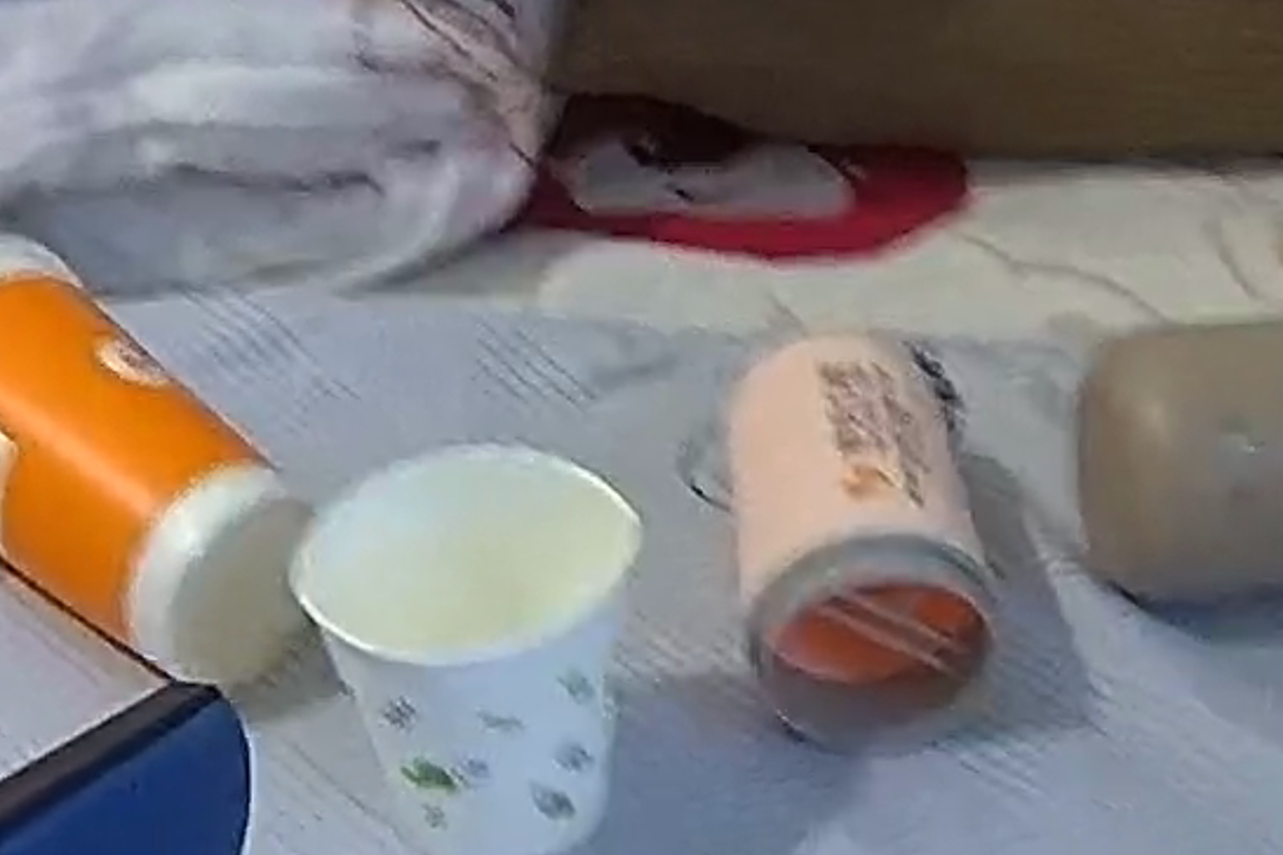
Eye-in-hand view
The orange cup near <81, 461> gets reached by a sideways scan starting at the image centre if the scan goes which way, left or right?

Left.

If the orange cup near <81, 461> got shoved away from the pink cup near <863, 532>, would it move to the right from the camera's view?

No.

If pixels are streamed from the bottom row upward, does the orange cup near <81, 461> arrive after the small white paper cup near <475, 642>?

Yes.

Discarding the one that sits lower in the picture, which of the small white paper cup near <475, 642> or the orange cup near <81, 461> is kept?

The orange cup.

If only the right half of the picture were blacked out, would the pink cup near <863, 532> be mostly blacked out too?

Yes.

